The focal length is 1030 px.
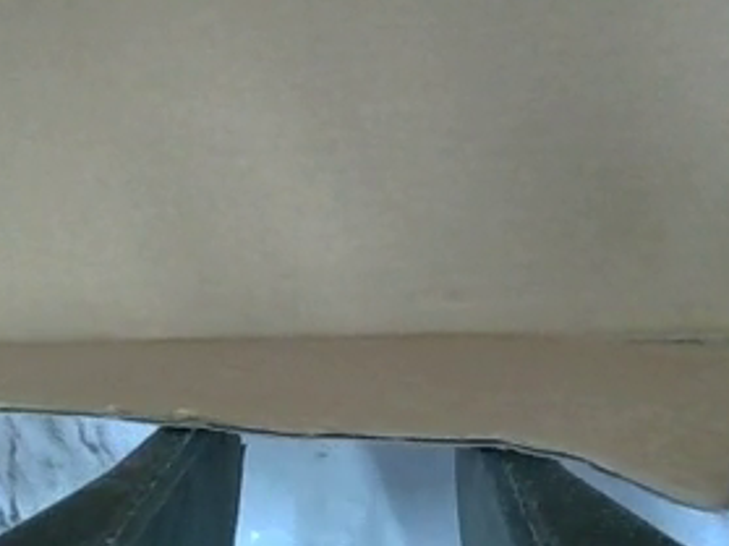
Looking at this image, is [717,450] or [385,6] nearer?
[717,450]

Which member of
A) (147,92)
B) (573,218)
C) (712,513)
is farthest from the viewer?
(147,92)

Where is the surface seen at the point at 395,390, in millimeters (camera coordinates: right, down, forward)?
(5, 19, 167)

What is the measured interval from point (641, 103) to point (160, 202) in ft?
0.292

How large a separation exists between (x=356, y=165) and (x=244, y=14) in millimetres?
37

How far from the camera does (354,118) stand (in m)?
0.184

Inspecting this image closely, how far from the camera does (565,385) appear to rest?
16.3cm

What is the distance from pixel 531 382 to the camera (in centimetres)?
16.4

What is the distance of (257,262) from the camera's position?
0.187 metres

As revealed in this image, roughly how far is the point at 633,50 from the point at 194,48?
81mm

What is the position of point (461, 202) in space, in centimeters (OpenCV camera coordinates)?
(1.7, -1.2, 17.7)

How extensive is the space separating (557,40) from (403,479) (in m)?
0.080

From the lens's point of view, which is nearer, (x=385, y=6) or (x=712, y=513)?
(x=712, y=513)

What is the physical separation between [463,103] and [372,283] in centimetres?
3.5

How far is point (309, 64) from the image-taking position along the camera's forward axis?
0.612 ft

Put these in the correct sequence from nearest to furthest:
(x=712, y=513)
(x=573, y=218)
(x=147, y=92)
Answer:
(x=712, y=513)
(x=573, y=218)
(x=147, y=92)

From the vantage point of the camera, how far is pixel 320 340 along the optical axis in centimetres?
18.2

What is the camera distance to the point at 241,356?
0.598ft

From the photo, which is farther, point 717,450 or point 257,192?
point 257,192

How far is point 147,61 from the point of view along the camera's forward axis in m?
0.196

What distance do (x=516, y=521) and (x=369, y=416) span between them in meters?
0.072

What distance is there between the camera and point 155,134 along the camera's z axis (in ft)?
0.639

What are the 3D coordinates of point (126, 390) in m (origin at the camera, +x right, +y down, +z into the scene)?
(-0.042, 0.021, 0.180)
